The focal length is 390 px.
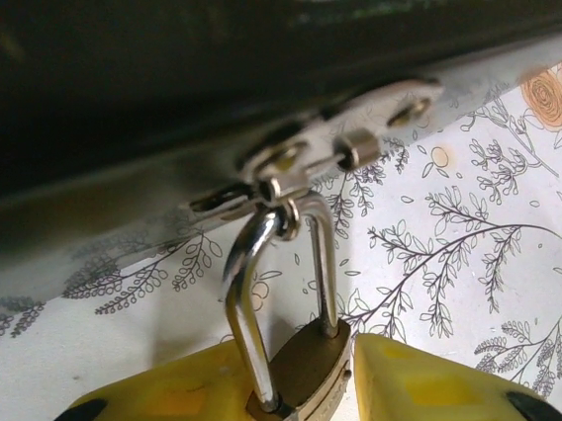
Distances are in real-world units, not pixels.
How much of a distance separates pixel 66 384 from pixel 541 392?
164 mm

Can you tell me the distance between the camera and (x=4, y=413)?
81 mm

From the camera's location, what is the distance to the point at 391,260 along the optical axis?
0.427ft

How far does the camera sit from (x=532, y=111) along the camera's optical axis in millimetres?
190

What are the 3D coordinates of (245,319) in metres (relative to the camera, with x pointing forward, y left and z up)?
(0.064, 0.006, -0.018)

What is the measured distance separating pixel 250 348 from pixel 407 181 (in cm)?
9.7

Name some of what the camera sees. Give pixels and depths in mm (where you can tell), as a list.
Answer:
- tiny brass-gold padlock (310, 373): 89 mm
- small silver hasp (315, 149)

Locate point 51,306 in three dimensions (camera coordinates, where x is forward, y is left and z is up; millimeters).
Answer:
(89, 52, -22)

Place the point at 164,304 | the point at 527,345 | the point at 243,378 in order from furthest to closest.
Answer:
the point at 527,345 → the point at 164,304 → the point at 243,378

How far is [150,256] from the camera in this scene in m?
0.098

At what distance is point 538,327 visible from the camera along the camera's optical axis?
6.00 inches

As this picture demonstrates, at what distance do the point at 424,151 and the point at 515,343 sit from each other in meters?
0.083

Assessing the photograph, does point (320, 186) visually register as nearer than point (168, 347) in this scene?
No

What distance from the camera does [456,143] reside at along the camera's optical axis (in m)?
0.159

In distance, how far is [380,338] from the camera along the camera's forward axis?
0.279 ft

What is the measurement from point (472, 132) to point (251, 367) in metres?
0.144

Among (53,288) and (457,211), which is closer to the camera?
(53,288)

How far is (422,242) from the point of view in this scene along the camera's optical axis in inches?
5.44
